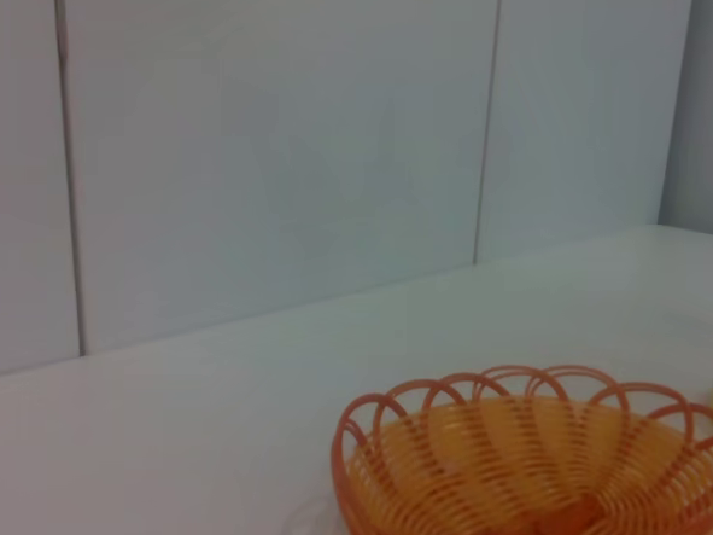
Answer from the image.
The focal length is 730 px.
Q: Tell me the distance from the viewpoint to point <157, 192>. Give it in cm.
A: About 46.7 cm
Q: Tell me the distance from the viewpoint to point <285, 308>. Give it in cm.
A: About 56.5 cm
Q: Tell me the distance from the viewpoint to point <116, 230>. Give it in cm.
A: About 45.5 cm
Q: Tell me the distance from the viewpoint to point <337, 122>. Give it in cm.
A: About 55.3 cm
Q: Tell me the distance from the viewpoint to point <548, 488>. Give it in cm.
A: About 31.8 cm
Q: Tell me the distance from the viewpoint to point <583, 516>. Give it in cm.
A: About 30.4 cm
